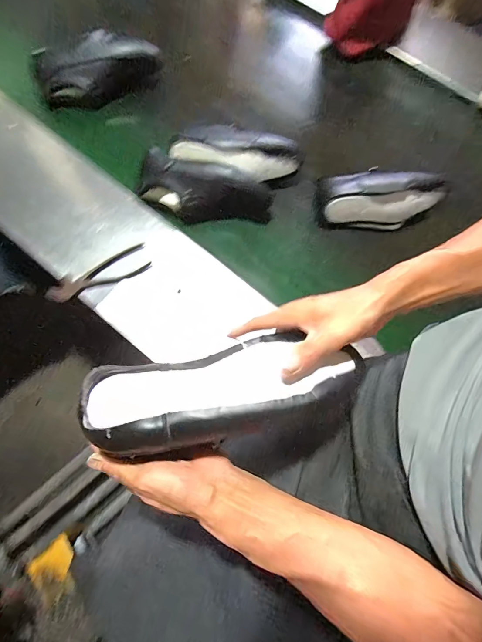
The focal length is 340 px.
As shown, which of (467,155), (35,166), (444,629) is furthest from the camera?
(467,155)

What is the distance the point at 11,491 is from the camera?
1030 millimetres

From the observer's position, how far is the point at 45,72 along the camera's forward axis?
0.772 meters

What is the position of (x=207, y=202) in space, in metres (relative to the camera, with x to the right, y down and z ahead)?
(-0.069, -0.247, 0.707)

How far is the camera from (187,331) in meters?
0.620

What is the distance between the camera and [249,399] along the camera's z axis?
0.473 metres

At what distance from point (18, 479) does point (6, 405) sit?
24.5 centimetres

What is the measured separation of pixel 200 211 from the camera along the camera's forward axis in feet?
2.336

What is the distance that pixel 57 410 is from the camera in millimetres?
1228

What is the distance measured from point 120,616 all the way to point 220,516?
840mm

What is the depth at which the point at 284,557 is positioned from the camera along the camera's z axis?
0.308 meters

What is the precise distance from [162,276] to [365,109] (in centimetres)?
71.6

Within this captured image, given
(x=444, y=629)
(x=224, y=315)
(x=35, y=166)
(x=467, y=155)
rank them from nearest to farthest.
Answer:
(x=444, y=629) < (x=224, y=315) < (x=35, y=166) < (x=467, y=155)

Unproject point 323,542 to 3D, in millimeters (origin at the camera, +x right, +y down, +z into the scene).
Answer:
(76, 205, 315)

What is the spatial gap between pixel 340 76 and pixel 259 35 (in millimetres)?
244

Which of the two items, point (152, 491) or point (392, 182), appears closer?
point (152, 491)

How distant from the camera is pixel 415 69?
0.891 meters

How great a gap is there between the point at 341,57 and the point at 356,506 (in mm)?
1065

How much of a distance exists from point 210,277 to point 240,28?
747 mm

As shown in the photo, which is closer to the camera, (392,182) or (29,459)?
(392,182)

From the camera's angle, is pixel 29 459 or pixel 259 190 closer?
pixel 259 190

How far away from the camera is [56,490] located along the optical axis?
110.1cm

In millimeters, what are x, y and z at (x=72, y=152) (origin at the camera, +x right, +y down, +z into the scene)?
(-366, -368, 741)
